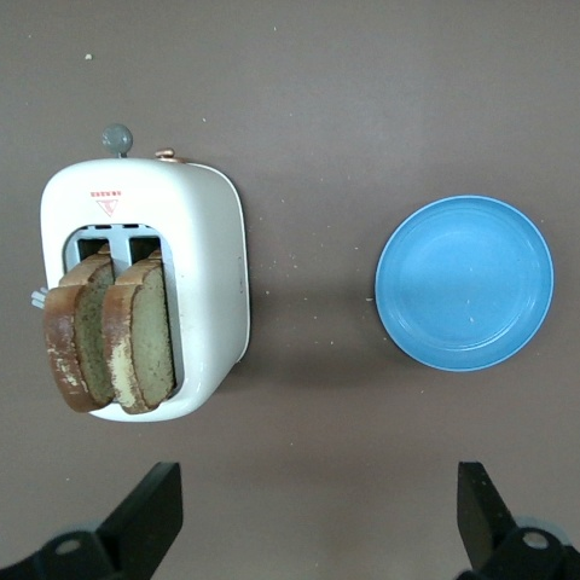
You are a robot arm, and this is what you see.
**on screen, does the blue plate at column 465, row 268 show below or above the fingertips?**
In the camera image, the blue plate at column 465, row 268 is above the fingertips.

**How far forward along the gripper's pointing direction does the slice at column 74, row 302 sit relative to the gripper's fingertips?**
It's 15.9 cm.

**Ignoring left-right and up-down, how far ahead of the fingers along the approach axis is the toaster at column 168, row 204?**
I'd say 21.0 cm.

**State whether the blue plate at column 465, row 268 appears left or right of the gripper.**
I'd say right.

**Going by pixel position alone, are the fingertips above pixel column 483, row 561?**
Yes.

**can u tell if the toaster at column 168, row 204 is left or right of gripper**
Looks like left.

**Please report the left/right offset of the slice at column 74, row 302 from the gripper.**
18.0 cm left, approximately.

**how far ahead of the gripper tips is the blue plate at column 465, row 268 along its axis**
The blue plate at column 465, row 268 is 37.6 cm ahead.

